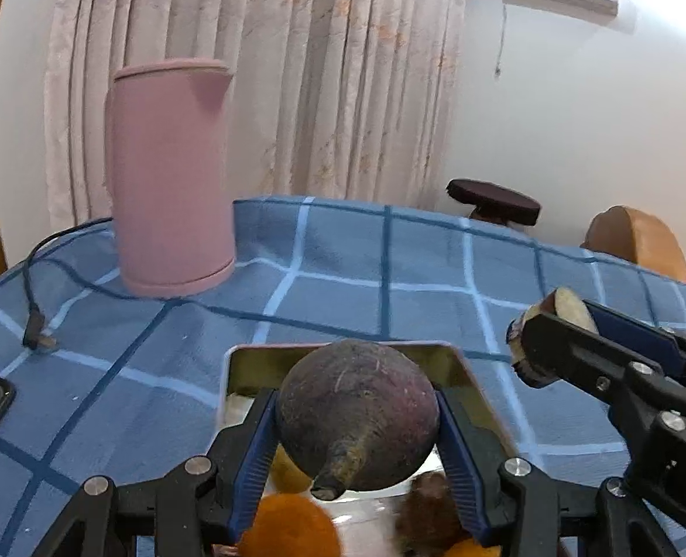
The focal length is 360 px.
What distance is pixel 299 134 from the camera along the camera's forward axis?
136.0cm

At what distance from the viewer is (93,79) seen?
59.6 cm

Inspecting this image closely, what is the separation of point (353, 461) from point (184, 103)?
0.987 feet

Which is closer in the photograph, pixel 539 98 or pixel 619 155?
pixel 619 155

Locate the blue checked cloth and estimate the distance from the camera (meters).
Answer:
(351,264), 0.414 meters

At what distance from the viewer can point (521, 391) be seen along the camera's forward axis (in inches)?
10.15

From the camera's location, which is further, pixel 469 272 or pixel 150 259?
pixel 469 272

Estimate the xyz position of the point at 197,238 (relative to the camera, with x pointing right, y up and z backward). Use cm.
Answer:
(-14.0, 4.0, -32.7)

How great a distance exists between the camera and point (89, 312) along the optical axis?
0.28 meters

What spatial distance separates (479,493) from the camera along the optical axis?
0.07m

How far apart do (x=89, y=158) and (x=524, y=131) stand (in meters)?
2.53

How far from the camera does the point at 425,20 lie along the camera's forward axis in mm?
1696

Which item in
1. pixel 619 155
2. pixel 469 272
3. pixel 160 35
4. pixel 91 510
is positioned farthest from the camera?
pixel 619 155

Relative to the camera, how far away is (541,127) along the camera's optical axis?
2099 millimetres

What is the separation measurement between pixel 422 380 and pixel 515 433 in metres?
0.17

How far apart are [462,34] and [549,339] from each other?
2.83 metres

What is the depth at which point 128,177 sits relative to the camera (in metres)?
0.28

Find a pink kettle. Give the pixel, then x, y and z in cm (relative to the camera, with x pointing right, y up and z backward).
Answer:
(171, 176), at (-15.3, 9.3, -28.7)

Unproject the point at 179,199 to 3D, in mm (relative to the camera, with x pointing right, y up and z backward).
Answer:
(-149, 74, -301)
